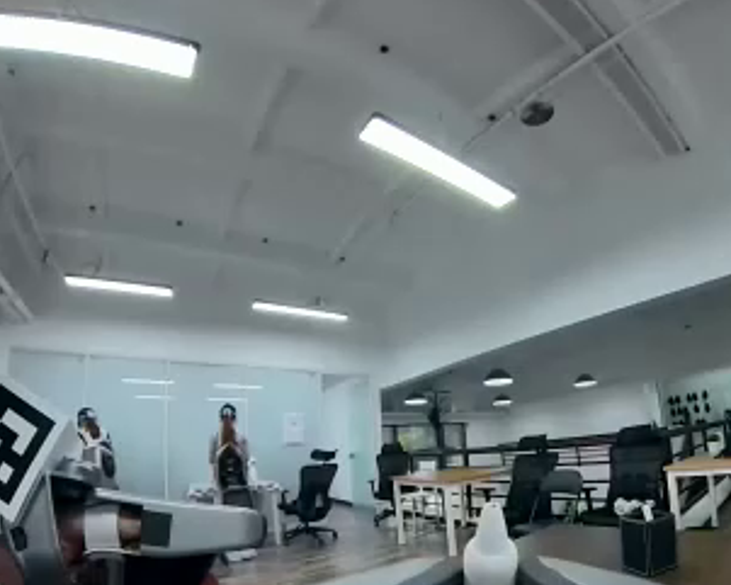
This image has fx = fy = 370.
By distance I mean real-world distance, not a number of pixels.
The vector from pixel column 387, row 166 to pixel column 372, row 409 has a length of 3.81m.
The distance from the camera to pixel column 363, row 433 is 5.83m.
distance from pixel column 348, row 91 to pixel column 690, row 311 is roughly 5.00m
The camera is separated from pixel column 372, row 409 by 5.85m.
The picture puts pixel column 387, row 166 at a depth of 3.61m.
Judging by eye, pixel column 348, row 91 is 2.88m from the camera.
